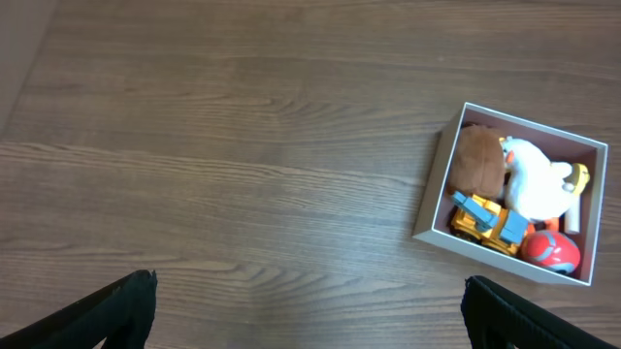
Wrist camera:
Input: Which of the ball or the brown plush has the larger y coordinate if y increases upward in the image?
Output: the brown plush
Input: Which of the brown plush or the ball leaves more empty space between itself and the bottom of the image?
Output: the brown plush
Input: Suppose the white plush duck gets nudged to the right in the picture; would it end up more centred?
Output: no
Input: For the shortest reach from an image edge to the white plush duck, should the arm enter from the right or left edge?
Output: right
